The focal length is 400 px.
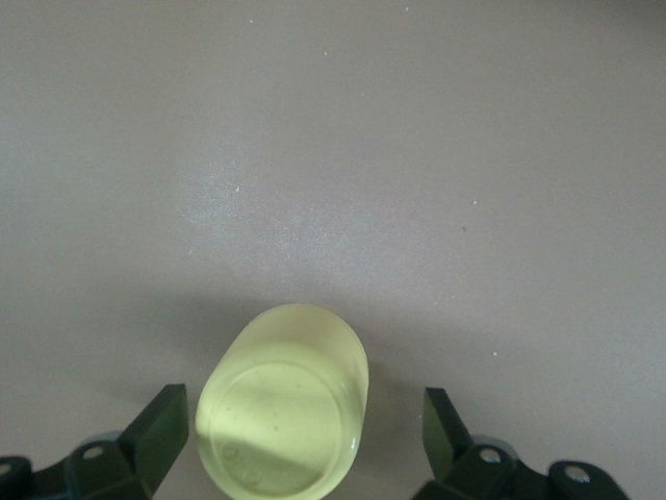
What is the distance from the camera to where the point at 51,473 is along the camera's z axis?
0.104 metres

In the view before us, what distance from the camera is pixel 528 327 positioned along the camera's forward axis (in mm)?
216

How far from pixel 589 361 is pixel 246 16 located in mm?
272

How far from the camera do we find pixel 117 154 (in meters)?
0.222

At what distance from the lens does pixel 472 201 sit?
0.730ft

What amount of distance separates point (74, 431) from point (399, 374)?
0.172 meters

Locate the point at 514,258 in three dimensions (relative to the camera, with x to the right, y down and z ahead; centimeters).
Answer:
(9.8, 0.4, 22.0)

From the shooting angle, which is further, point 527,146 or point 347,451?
point 527,146

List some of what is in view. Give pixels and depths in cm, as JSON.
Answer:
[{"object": "yellow cup", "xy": [286, 413], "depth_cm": 13.1}]

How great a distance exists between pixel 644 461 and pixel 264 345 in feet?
0.705

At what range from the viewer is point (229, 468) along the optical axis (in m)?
0.130

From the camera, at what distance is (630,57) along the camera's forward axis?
23.3 cm

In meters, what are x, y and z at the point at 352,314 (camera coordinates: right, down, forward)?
(0.009, 0.033, 0.216)

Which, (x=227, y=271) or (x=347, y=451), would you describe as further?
(x=227, y=271)

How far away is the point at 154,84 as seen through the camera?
226mm

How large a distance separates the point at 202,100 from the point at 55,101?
8.3 centimetres

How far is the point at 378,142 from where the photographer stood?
22.5 cm
